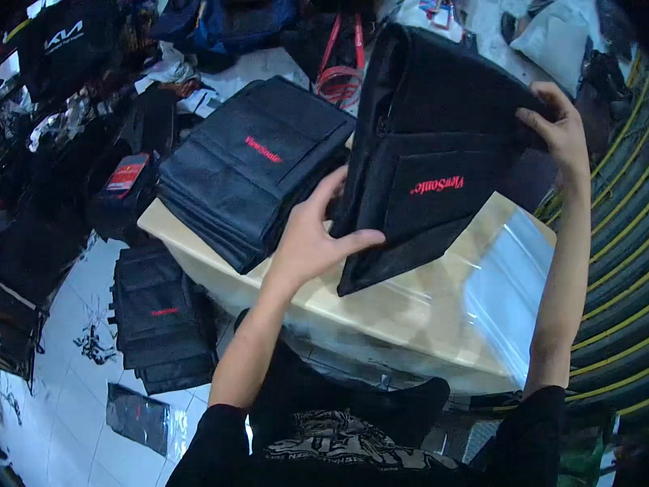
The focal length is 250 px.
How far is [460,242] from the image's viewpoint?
528 mm

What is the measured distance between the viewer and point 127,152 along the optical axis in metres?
1.035

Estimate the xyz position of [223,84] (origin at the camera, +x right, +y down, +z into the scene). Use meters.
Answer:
(-0.616, -0.998, 1.226)

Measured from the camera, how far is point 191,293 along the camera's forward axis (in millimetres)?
677

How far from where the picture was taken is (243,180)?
41.3cm

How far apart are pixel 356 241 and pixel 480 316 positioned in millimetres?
365

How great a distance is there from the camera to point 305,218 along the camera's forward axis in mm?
256

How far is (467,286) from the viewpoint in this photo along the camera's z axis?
45.3cm

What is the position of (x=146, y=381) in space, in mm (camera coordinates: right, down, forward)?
(-544, 421, 532)

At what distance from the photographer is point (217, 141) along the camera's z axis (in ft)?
1.420

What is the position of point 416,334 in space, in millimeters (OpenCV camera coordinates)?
(165, 162, 404)

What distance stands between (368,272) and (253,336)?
0.171 meters

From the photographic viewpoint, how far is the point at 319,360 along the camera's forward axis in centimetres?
101.6

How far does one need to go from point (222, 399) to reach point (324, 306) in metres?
0.225

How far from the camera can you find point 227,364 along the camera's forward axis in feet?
0.882
